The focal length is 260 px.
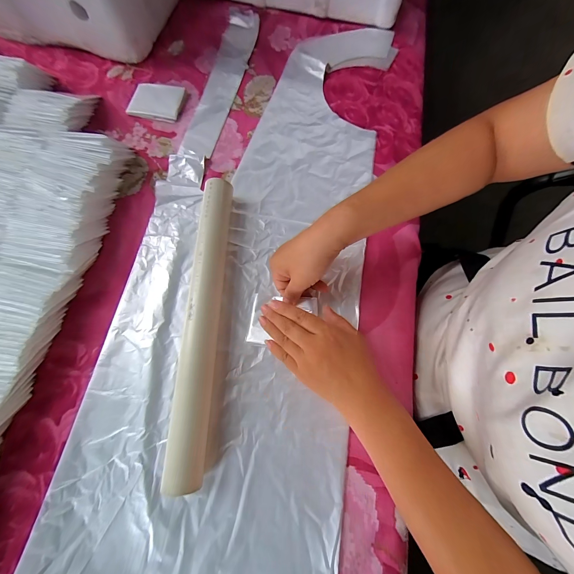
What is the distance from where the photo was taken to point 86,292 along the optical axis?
0.339 meters

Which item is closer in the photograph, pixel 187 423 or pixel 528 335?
pixel 528 335

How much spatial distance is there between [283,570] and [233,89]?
2.107ft

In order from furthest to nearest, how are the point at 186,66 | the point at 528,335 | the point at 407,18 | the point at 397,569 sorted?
the point at 407,18 → the point at 186,66 → the point at 397,569 → the point at 528,335

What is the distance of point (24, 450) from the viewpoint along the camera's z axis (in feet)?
0.936

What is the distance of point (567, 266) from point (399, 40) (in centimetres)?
54.4

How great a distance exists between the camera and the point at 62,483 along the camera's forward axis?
274 mm

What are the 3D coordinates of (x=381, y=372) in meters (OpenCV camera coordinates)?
(0.115, 0.104, 0.319)

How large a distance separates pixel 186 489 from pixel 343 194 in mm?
406

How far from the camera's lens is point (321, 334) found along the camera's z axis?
270 millimetres

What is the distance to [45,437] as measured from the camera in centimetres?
28.9

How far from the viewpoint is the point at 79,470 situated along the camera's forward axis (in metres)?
0.280

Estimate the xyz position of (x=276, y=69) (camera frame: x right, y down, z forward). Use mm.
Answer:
(-19, -376, 454)

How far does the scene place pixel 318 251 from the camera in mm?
276

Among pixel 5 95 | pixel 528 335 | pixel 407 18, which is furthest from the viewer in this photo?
pixel 407 18

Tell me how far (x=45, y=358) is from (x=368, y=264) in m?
0.415

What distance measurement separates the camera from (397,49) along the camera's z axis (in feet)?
1.572

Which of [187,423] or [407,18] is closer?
[187,423]

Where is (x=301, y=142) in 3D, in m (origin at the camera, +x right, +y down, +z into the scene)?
(0.023, -0.227, 0.414)

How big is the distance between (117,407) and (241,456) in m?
0.152

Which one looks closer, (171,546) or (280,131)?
(171,546)

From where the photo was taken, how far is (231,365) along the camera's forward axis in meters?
0.318

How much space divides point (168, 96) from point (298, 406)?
0.499 m
